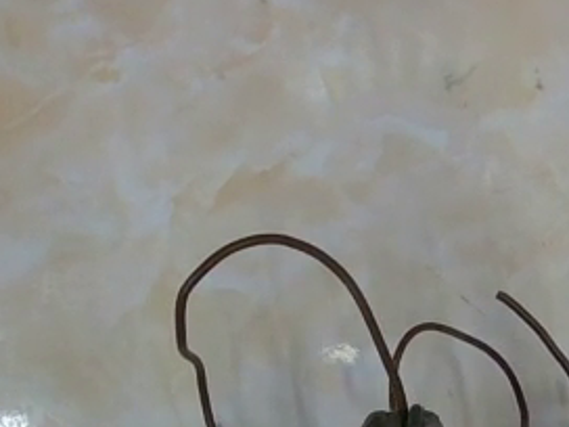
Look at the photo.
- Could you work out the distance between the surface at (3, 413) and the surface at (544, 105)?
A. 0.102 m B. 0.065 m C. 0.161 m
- C.
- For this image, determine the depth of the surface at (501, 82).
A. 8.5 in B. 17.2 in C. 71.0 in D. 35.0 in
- A.
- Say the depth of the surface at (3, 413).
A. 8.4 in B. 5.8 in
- A.
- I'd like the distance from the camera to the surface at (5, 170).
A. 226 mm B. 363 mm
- A.
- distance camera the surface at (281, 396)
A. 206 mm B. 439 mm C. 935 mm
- A.
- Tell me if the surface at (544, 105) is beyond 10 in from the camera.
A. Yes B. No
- B.
